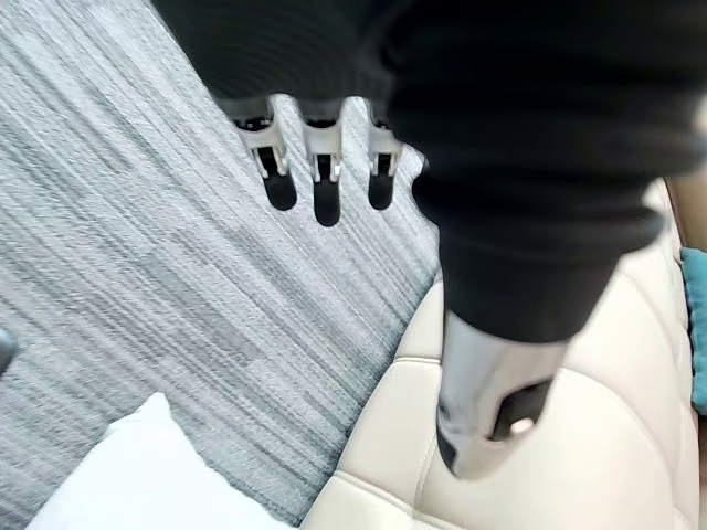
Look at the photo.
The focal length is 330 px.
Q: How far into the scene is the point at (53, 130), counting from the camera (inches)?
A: about 13.7in
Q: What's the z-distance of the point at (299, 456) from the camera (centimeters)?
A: about 46.2cm
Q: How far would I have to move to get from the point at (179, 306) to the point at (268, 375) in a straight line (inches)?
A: about 5.8in
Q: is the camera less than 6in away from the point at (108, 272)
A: no
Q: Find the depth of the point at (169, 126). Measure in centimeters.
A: about 42.5cm
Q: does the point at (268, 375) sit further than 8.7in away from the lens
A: yes
